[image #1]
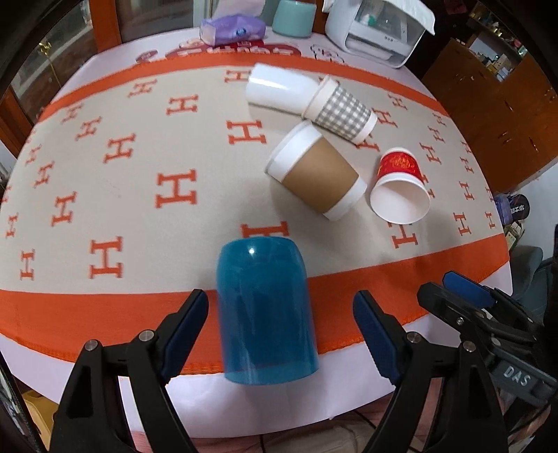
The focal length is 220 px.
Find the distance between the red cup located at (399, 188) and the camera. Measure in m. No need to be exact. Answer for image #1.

0.20

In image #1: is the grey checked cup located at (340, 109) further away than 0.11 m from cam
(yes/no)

Yes.

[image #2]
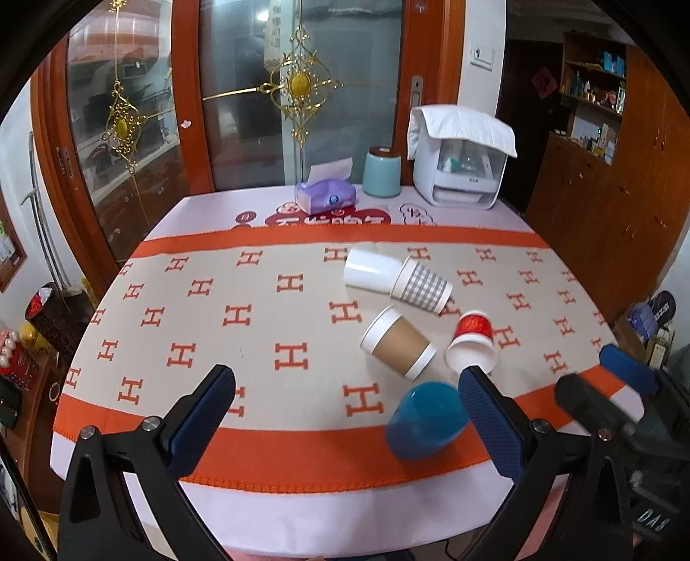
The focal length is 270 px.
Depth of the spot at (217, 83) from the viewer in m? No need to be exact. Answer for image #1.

0.27

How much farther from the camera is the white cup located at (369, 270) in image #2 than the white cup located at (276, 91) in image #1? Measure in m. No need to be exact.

0.19

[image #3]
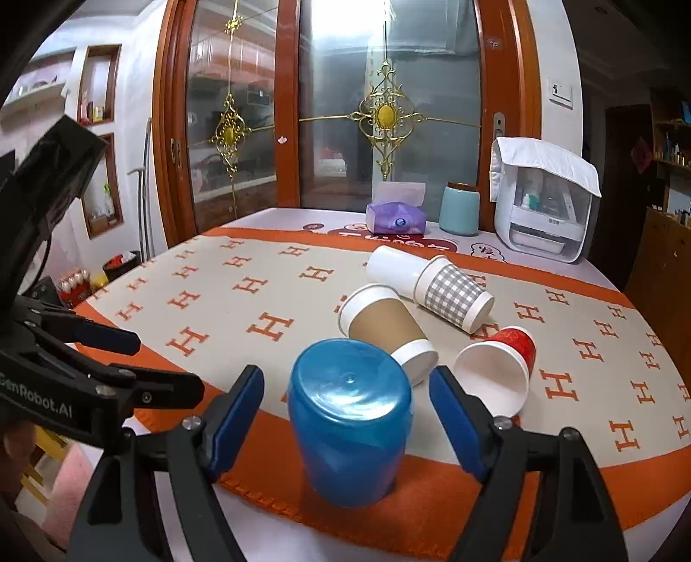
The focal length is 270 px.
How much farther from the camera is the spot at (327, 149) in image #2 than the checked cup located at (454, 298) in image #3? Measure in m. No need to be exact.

0.47

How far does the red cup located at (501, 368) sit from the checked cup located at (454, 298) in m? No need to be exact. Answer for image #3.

0.12

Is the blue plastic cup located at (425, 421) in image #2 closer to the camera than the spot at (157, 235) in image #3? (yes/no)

Yes.

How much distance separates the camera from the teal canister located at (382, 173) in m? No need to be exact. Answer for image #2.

0.67

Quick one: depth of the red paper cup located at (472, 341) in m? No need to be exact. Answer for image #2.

0.30

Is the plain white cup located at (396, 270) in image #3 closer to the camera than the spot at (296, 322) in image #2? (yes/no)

Yes.

